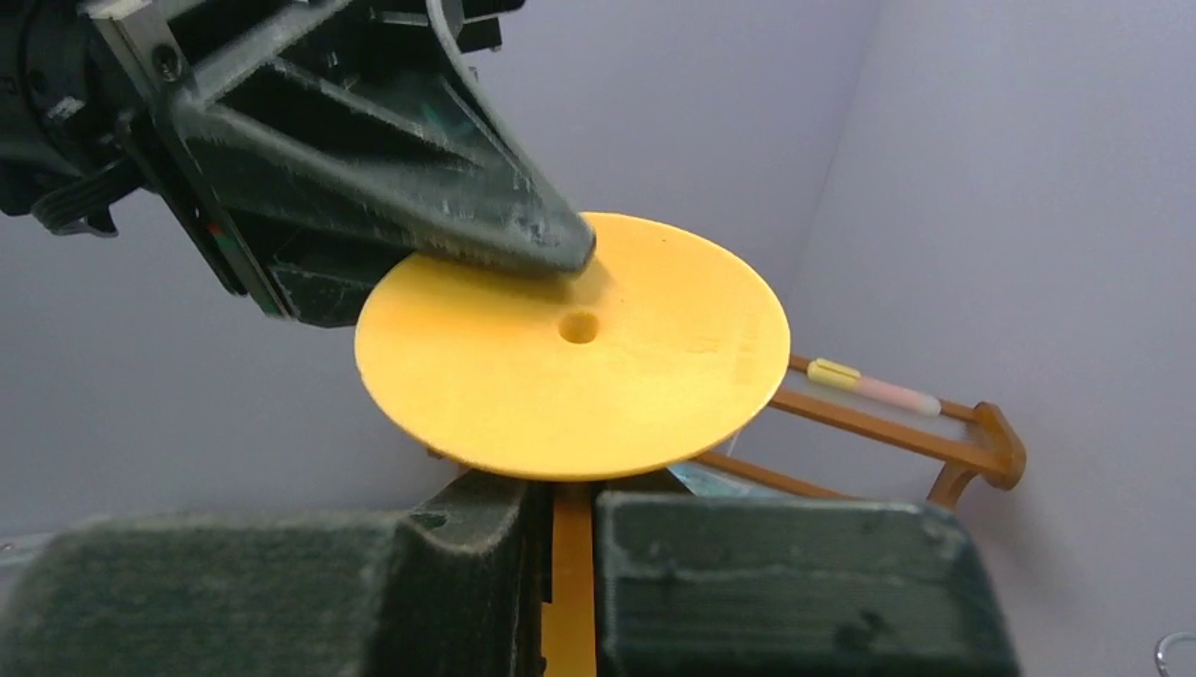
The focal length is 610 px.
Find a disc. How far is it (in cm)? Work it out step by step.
Location: (566, 380)
Endpoints: (375, 400), (779, 304)
Span in pixels = √((779 − 375)² + (400 − 304)²) = 415 px
True span ≈ 7.1 cm
Distance = focal length × true span ÷ span in pixels = 610 × 7.1 ÷ 415 = 10.4 cm
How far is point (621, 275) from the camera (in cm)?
12.0
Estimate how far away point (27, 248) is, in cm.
47.7
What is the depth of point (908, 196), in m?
0.662
